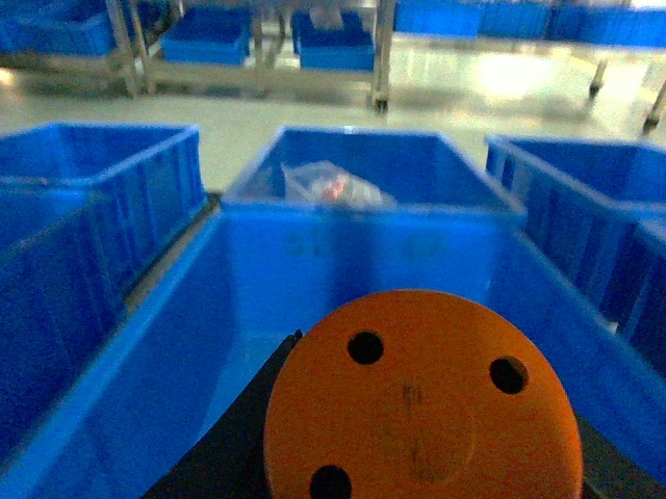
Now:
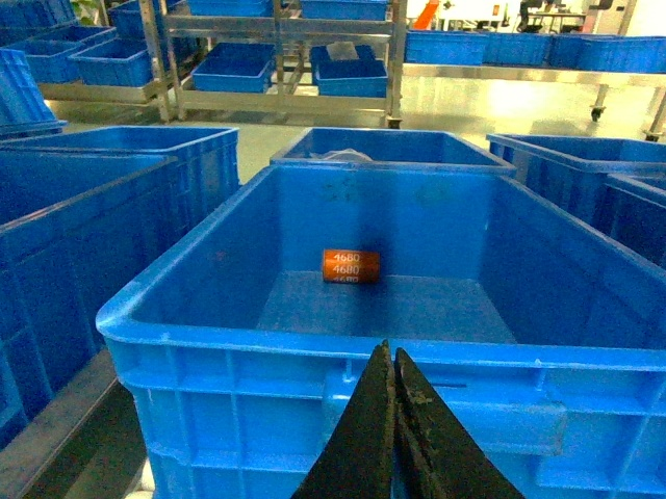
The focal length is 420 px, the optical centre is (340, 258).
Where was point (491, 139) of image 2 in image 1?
[490, 145]
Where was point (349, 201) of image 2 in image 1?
[318, 255]
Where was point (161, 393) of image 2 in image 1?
out of view
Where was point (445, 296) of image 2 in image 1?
hidden
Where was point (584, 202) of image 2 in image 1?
[604, 253]
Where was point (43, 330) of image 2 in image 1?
out of view
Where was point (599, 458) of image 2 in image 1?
out of view
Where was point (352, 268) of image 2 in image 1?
hidden
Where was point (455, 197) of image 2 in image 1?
[449, 251]
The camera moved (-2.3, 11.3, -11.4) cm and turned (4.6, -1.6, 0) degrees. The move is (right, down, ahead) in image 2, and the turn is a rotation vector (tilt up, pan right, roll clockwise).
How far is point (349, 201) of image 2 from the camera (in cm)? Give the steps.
In image 1: (318, 255)
Lens distortion: small
Corrected for the turn = (318, 255) rotated by (-4.6, 1.6, 0) degrees = (330, 289)
Shift in y = 289 - 201 = 88 px
Pixels from centre = 289 - 258 = 31 px
Depth = (focal length × move down - pixels from centre × move ahead) / shift = (420 × 11.3 - 31 × (-11.4)) / 88 = (4746 - (-353.4)) / 88 = 5099.4 / 88 = 57.9 cm
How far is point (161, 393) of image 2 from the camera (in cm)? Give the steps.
In image 1: out of view, so can't triangulate
Estimated depth ≈ 19.9 cm
